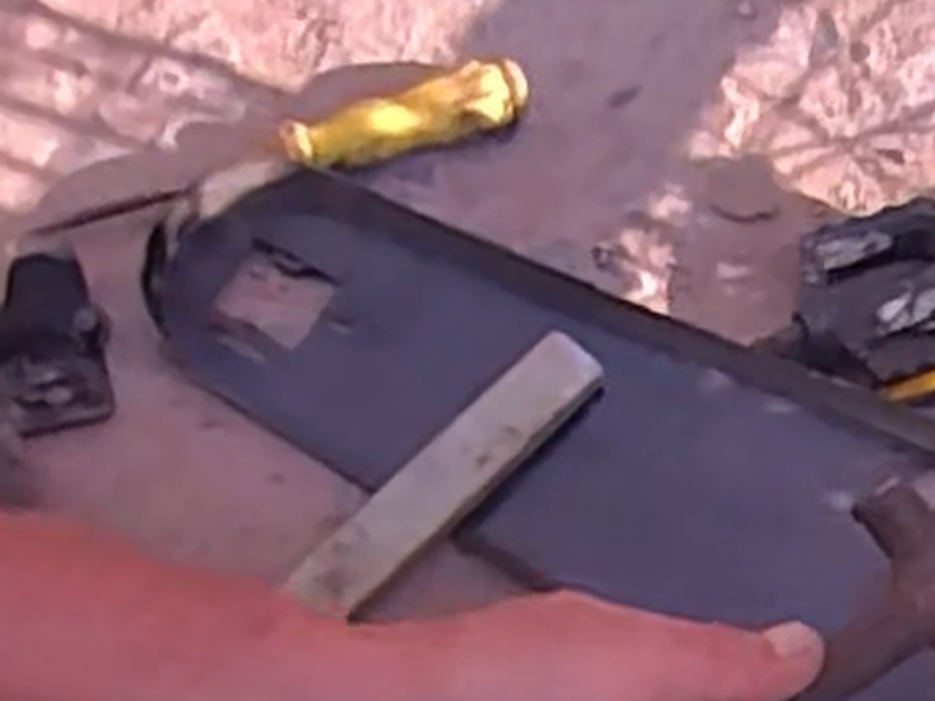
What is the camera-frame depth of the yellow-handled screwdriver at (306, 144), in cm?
66.6
